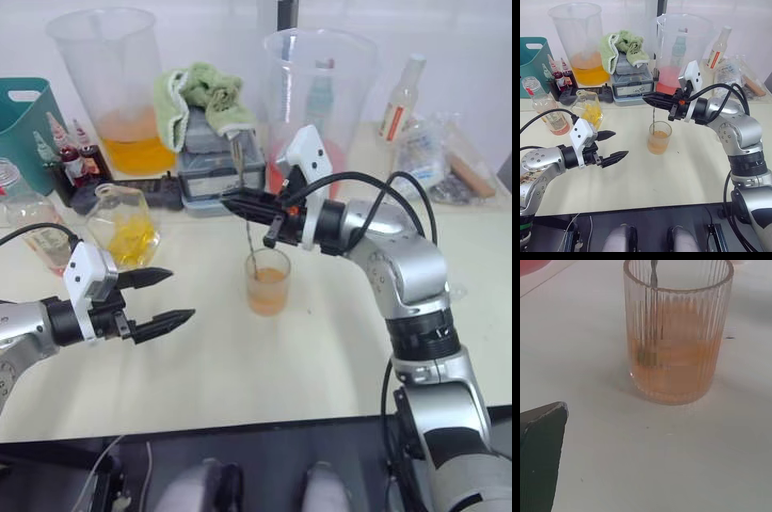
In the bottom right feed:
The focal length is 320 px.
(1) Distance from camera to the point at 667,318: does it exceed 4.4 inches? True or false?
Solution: True.
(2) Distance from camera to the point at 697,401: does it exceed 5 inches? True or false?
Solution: True.
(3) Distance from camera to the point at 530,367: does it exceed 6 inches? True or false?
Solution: True.
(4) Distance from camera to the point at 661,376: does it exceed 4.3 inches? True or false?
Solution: True.
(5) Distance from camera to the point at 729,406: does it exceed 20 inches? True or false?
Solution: False.
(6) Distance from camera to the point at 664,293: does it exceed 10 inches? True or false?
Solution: False.
